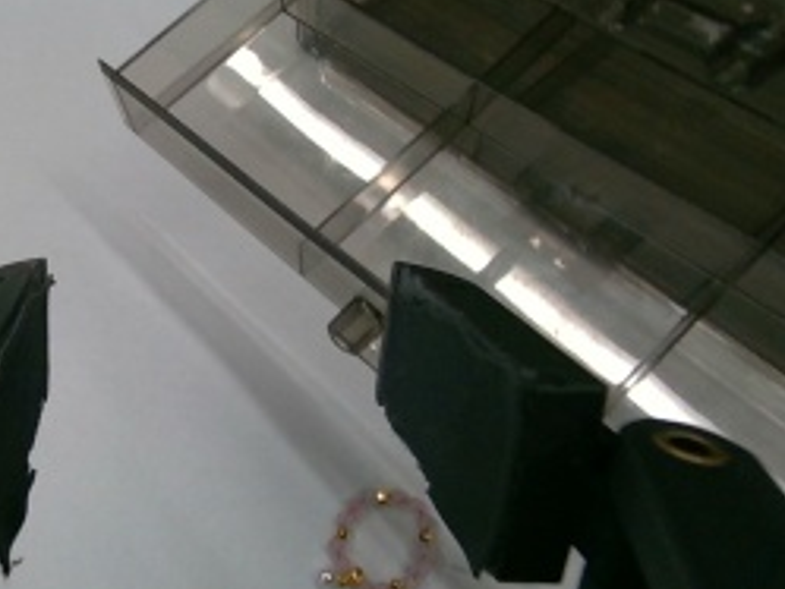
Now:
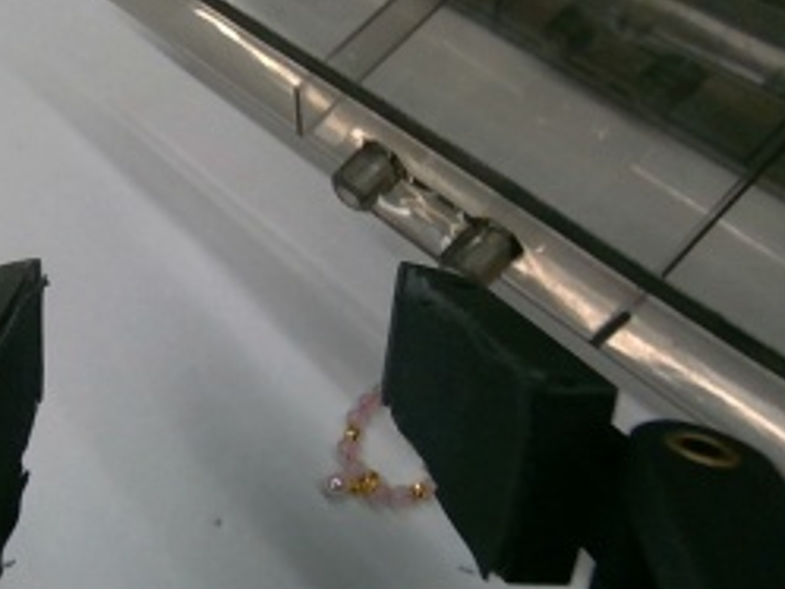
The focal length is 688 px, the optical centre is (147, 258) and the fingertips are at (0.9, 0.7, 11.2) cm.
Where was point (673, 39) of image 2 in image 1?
[615, 208]
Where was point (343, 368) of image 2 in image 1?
[335, 473]
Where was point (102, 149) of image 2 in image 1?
[130, 261]
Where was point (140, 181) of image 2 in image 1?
[163, 292]
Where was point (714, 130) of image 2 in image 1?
[656, 277]
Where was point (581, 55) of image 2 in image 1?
[543, 206]
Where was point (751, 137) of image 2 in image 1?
[685, 287]
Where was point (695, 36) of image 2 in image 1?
[632, 209]
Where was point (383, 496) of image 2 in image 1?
out of view
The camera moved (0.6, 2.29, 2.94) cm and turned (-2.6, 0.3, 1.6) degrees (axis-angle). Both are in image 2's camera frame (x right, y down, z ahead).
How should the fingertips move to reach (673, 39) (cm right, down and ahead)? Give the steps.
Match in image 1: (615, 208)
Lens distortion: small
With the camera's turn undone = (615, 208) rotated by (2.6, -0.3, -1.6) degrees = (610, 164)
Shift in y = 164 - 39 = 125 px
Pixels from centre = 164 - 258 = -94 px
Depth = (focal length · move down - pixels from centre · move ahead) / shift = (688 · 2.29 - (-94) · 2.94) / 125 = (1575.52 - (-276.36)) / 125 = 1851.88 / 125 = 14.8 cm
Right of the camera = (x - centre x) · depth / focal length = (673 - 147) · 14.8 / 688 = 11.3 cm
Down from the camera = (y - centre y) · depth / focal length = (39 - 258) · 14.8 / 688 = -4.7 cm
From the fingertips = (right, down, depth) - fingertips = (11.3, -4.7, 14.8) - (0.9, 0.7, 11.2) = (10.4, -5.4, 3.6) cm
Between the fingers? no
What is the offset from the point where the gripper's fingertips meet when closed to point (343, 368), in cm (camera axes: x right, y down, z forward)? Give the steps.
Match in image 1: (335, 473)
Lens distortion: small
With the camera's turn undone = (335, 473) rotated by (2.6, -0.3, -1.6) degrees = (334, 434)
Shift in y = 434 - 368 = 66 px
Pixels from centre = 434 - 258 = 176 px
Depth = (focal length · move down - pixels from centre · move ahead) / shift = (688 · 2.29 - 176 · 2.94) / 66 = (1575.52 - 517.44) / 66 = 1058.08 / 66 = 16.0 cm
Right of the camera = (x - centre x) · depth / focal length = (343 - 147) · 16.0 / 688 = 4.6 cm
Down from the camera = (y - centre y) · depth / focal length = (368 - 258) · 16.0 / 688 = 2.6 cm
From the fingertips = (right, down, depth) - fingertips = (4.6, 2.6, 16.0) - (0.9, 0.7, 11.2) = (3.7, 1.9, 4.8) cm
Between the fingers? no
